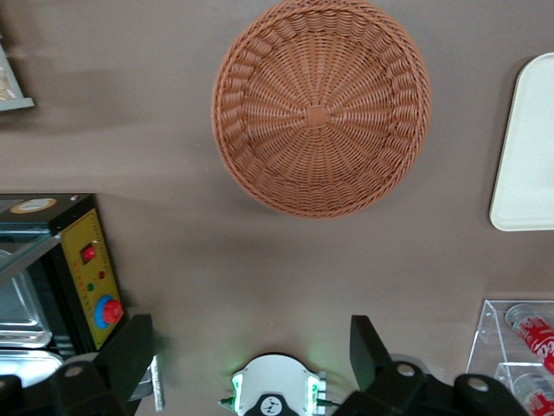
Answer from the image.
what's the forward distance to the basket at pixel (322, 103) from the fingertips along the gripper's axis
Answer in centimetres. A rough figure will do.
Something like 35 centimetres.
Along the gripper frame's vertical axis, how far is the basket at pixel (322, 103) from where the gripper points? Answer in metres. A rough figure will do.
Go 0.15 metres up.
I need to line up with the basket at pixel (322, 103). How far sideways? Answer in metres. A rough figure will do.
Maybe 0.08 metres right.
